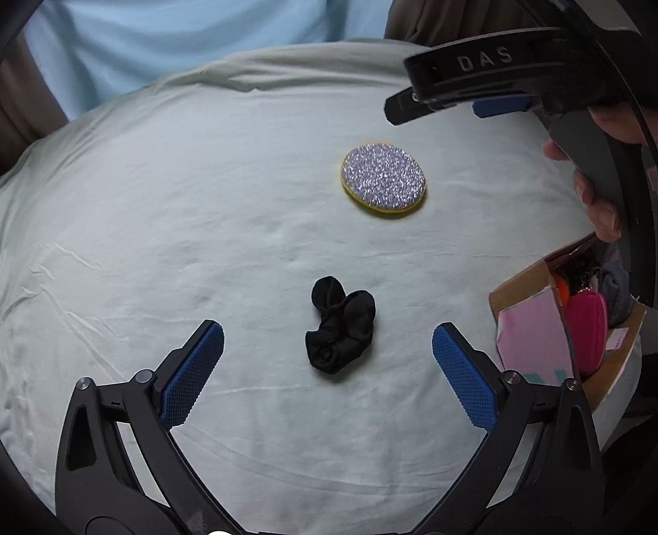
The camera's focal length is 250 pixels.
How far into the scene is point x=218, y=120, counting from the camera? A rough figure will do. -> 0.33 metres
Give the depth of point x=267, y=461 relative to the camera. A rough figure will do. -> 0.15 metres
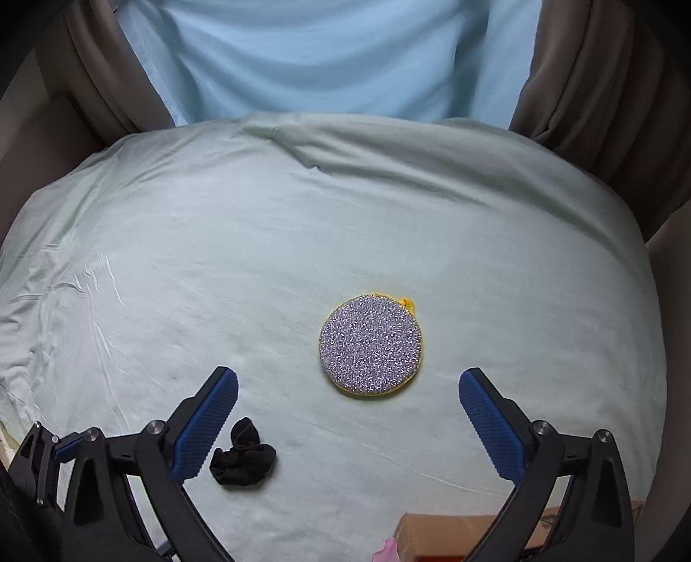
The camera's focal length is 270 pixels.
How far into the scene is point x=404, y=185, counting from the camera? A rough figure will do. -> 0.36 metres
Give the depth of point x=480, y=130 relative to the camera. A rough figure will do. -> 0.38 metres
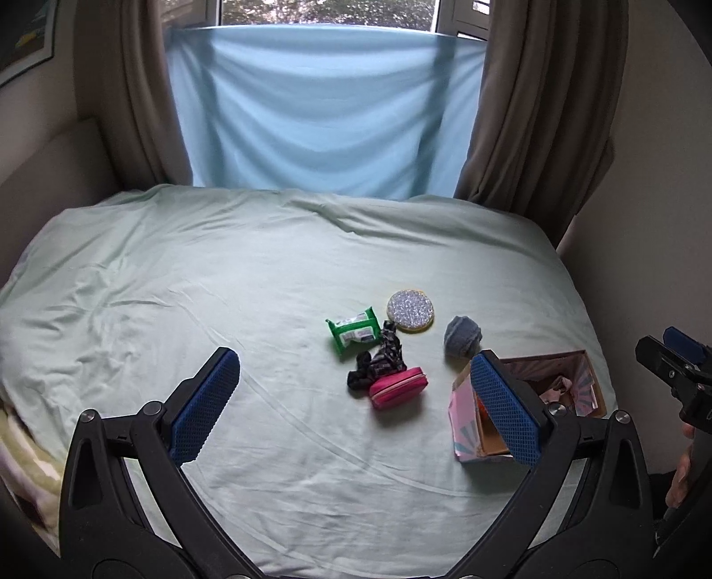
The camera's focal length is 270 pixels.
How far into the scene is point x=323, y=445, counting from the camera? A rough figure will do. -> 0.41 metres
Give the depth of point x=301, y=152 relative to the camera. A rough figure will do. -> 0.96 metres
